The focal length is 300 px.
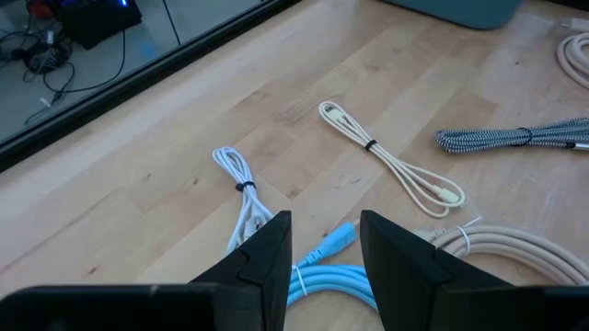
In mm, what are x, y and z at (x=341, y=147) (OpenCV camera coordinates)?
(47, -22, 314)

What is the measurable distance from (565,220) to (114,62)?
232.3cm

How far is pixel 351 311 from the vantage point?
22.2 cm

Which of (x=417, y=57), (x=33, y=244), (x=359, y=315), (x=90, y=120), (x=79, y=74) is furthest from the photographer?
(x=79, y=74)

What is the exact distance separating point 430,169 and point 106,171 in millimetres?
331

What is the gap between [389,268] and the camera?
8.0 centimetres

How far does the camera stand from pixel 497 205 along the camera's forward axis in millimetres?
267

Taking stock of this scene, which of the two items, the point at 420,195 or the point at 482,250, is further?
the point at 420,195

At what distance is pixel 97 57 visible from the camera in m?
1.98

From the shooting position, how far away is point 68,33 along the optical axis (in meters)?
2.04

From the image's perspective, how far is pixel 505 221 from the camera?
10.17 inches

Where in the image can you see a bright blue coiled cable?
(322, 277)

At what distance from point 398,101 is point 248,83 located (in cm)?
18.7

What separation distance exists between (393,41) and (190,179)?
0.33 meters

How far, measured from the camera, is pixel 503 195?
0.895 ft

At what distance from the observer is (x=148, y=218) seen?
27.5 centimetres

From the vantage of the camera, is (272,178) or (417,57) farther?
(417,57)

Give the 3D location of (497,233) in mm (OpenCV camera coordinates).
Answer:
(158, 52, 233)
